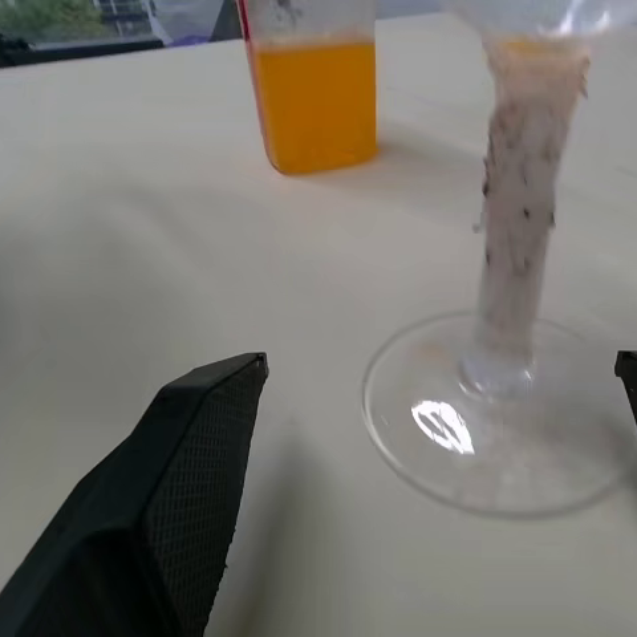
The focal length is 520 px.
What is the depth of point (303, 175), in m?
0.28
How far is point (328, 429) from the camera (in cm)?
13.0
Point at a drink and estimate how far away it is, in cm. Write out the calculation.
Location: (315, 86)
Edge pixels: (312, 41), (319, 170)
Size in pixels = √((319 - 312)² + (170 - 41)²) = 129 px
True size ≈ 6.2 cm
Depth = focal length × true size / size in pixels = 520 × 6.2 / 129 = 25.0 cm
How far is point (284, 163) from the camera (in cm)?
26.8
